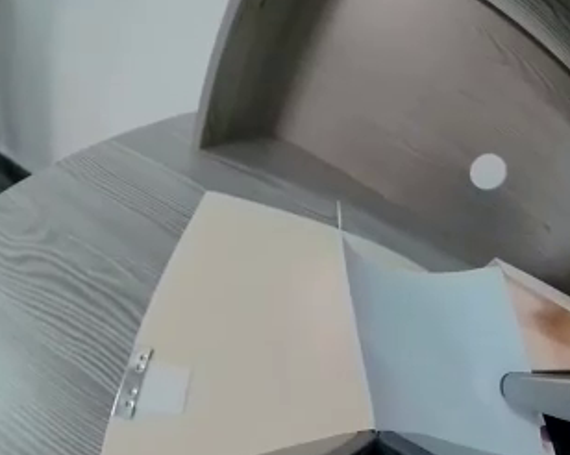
How far back from the lens is the spot at pixel (x=506, y=411)? A rough figure will do. Answer in a sentence.
=> That's 132 mm.
What's the length of the vector from the spot at pixel (x=152, y=393) to the spot at pixel (x=545, y=387)? A rough figure will do. Tell me briefly.
=> Approximately 249 mm.
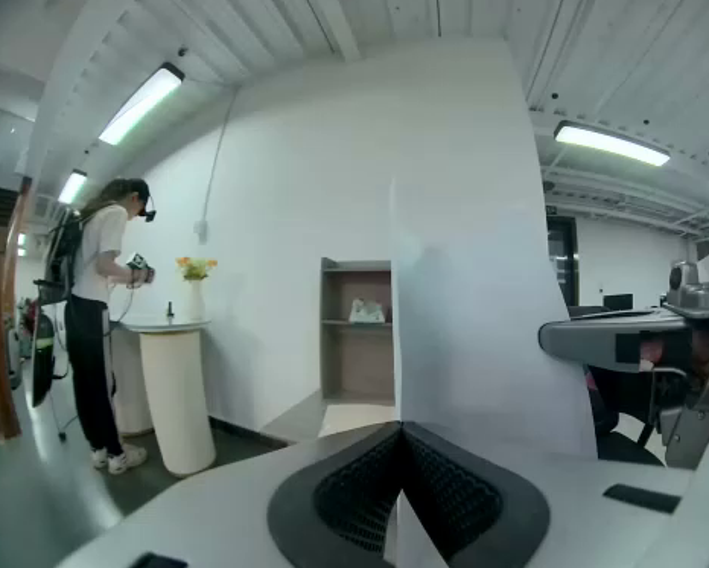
How far back from the lens is the spot at pixel (x=484, y=261)? A rough figure will do. Answer in a sentence.
=> That's 167 mm.
What's the length of the vector from the spot at pixel (x=216, y=171) to the spot at pixel (x=527, y=200)? A rough figure will do. Tell me briefly.
=> Approximately 1918 mm.
